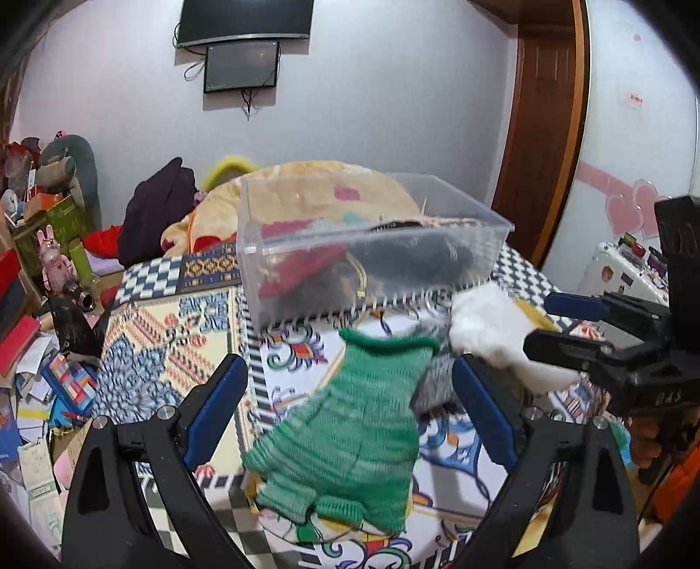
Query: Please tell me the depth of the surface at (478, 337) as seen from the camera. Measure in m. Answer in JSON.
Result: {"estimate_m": 0.150}
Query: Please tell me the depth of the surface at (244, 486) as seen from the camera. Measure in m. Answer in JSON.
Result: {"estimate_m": 0.108}
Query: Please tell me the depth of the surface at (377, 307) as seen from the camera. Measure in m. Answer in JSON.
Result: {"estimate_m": 0.235}
